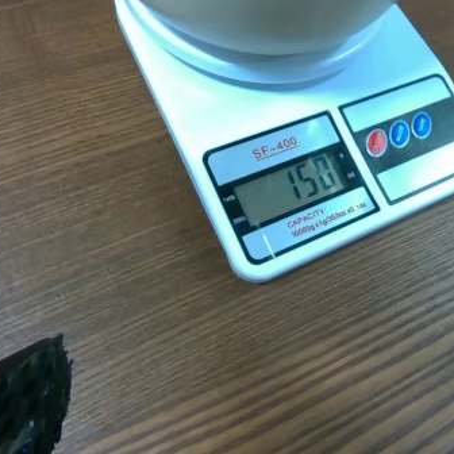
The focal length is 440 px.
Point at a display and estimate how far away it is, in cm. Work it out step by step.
Location: (299, 184)
Edges: (282, 169), (299, 208)
Span in the image = sqrt((299 - 282)^2 + (208 - 169)^2) = 43 px
Real span ≈ 1.9 cm
Depth = focal length * real span / span in the image = 440 * 1.9 / 43 = 19.4 cm
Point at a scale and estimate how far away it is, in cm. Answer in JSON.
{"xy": [329, 138], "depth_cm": 21.1}
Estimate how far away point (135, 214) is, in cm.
20.1
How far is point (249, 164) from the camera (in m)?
0.20
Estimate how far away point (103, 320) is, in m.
0.18
